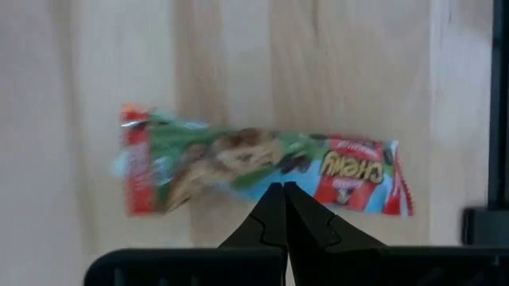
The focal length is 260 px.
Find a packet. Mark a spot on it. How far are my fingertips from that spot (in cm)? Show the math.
Where the fingertips would meet: at (280, 190), depth ~ 11.0 cm
Packet: at (189, 158), depth ~ 11.6 cm
Forward = object depth - fingertip depth = 11.6 - 11.0 = 0.6 cm
Right of the fingertips ~ -4.0 cm
Down from the fingertips ~ -1.3 cm
Distance = sqrt(forward**2 + right**2 + down**2) = sqrt(0.6**2 + (-4.0)**2 + (-1.3)**2) = 4.2 cm
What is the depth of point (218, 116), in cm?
12.3
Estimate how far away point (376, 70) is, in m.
0.14
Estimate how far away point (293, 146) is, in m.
0.12
